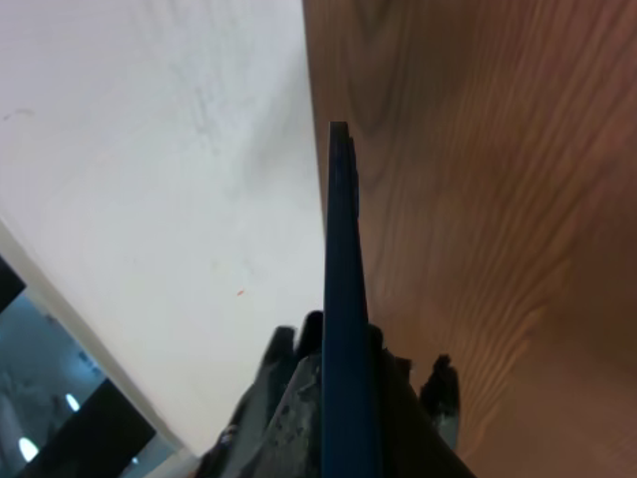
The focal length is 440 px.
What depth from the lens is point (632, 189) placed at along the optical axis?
0.996 feet

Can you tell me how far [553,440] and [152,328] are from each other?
0.526m

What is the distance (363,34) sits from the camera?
42.9 cm

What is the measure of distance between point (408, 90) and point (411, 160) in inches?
3.05

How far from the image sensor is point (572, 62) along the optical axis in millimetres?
292

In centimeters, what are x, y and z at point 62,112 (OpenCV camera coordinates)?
(-21.7, -10.7, 38.1)

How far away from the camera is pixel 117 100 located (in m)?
0.404

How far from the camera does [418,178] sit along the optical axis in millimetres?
475

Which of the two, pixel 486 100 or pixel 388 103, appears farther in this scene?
pixel 388 103

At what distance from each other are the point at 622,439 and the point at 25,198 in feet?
2.040

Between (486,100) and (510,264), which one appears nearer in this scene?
(486,100)

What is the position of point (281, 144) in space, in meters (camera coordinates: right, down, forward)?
(-0.046, -0.120, 0.561)

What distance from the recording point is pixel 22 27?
1.092 feet

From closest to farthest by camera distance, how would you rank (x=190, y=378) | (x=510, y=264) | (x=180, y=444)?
(x=510, y=264) → (x=190, y=378) → (x=180, y=444)

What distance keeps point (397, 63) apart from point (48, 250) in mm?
385

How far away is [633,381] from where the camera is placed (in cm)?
38.9

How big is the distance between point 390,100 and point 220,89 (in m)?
0.178

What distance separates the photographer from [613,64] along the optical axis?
27.3 cm

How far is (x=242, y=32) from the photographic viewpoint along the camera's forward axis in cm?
44.3

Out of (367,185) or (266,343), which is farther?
(266,343)

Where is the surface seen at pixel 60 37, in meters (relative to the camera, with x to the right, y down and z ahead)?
(-0.202, -0.158, 0.351)

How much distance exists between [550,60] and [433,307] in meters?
0.357

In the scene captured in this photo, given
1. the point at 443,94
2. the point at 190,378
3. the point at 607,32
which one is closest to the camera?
the point at 607,32
